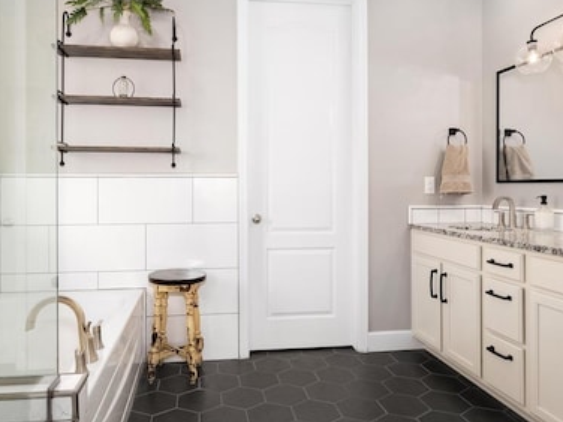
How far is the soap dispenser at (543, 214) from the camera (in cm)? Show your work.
Opposite edges: (544, 194), (544, 230)
Real span ≈ 19.9 cm
Apparent span = 230 - 194 = 36 px
Focal length ≈ 410 px
Depth = focal length * real span / apparent span = 410 * 19.9 / 36 = 226.6 cm
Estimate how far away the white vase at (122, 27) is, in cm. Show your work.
Opposite edges: (125, 10), (125, 47)
Real span ≈ 22.1 cm
Apparent span = 47 - 10 = 37 px
Depth = focal length * real span / apparent span = 410 * 22.1 / 37 = 244.9 cm
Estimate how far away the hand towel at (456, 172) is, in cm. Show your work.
Opposite edges: (455, 143), (455, 194)
Real span ≈ 33.2 cm
Apparent span = 194 - 143 = 51 px
Depth = focal length * real span / apparent span = 410 * 33.2 / 51 = 266.9 cm
